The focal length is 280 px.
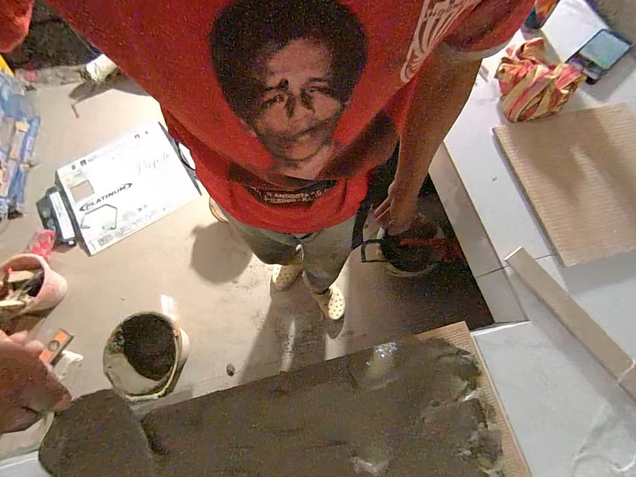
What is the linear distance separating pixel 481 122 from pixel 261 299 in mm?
1069

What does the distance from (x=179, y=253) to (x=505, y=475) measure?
1.38 meters

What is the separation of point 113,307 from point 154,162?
76.9 centimetres

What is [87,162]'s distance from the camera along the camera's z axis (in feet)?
5.16

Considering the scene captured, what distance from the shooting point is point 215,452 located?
1.369 ft

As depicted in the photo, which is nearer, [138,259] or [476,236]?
[476,236]

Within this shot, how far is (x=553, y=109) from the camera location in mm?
561

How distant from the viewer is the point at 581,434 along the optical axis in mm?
413

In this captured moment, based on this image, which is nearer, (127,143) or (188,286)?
(188,286)

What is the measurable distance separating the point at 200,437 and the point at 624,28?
117.8cm

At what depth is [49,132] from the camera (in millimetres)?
1671

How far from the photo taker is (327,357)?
1.22 m

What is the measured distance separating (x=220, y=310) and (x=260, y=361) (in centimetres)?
29.8

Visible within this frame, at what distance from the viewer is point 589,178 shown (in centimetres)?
54.7

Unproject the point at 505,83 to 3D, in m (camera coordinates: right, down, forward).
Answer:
(0.387, -0.322, 0.590)

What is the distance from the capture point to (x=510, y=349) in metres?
0.48

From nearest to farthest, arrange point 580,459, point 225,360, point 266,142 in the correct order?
point 266,142, point 580,459, point 225,360

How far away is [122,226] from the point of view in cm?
143.5

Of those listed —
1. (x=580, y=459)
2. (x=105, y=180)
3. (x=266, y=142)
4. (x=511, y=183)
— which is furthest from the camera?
(x=105, y=180)

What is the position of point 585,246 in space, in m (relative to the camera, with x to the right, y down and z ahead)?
(0.467, 0.014, 0.497)

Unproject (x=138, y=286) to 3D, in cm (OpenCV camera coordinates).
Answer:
(-84.5, 22.6, 134.1)

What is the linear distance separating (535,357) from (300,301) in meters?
0.95

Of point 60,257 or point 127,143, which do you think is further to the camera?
point 127,143
